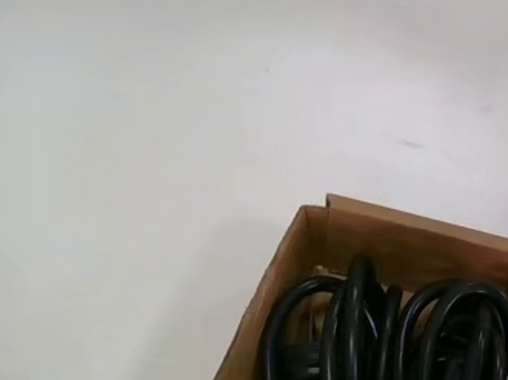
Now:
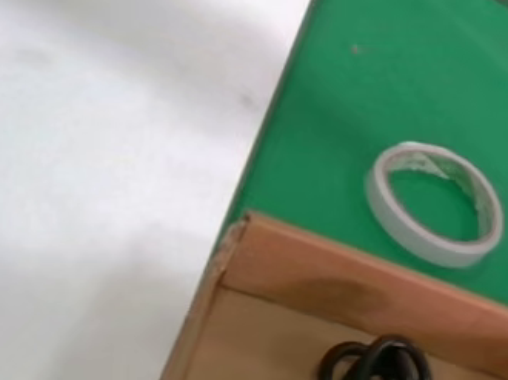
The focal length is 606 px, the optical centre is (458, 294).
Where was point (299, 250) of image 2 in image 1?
out of view
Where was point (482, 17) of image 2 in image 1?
out of view
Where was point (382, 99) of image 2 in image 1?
out of view
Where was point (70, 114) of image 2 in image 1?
out of view
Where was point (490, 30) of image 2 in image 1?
out of view
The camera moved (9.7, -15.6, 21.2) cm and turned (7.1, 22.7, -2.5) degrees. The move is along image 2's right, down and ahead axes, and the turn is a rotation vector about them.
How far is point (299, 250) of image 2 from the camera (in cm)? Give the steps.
In image 1: out of view, so can't triangulate
Depth ≈ 26.5 cm
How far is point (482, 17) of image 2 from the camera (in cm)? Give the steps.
In image 1: out of view, so can't triangulate
Depth ≈ 58.1 cm
